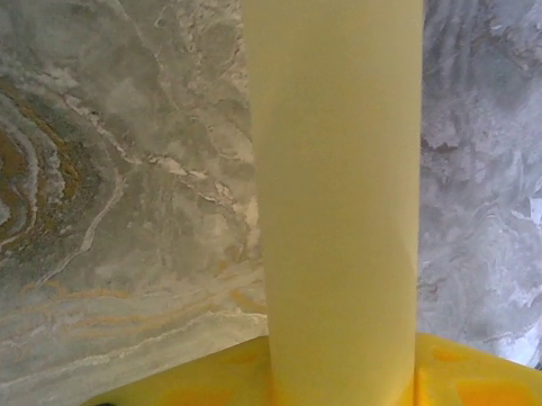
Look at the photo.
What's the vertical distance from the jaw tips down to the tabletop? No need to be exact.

6 centimetres

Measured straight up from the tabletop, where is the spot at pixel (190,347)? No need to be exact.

0 centimetres

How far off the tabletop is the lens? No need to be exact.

11 centimetres

